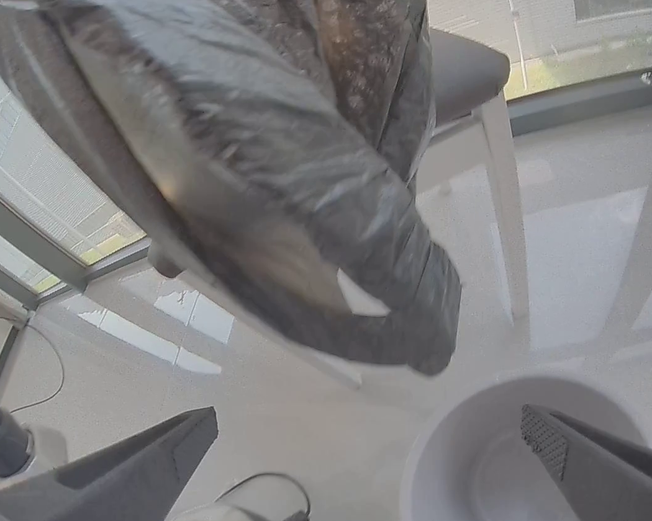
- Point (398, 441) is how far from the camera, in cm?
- It's 48.5 cm away.
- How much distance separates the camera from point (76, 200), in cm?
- Estimated at 127.2 cm.
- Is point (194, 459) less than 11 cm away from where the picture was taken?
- Yep.
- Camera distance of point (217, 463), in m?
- 0.638 m, roughly.
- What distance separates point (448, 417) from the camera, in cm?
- Somewhere near 27.0 cm.
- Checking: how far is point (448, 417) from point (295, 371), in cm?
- My estimate is 45.1 cm.
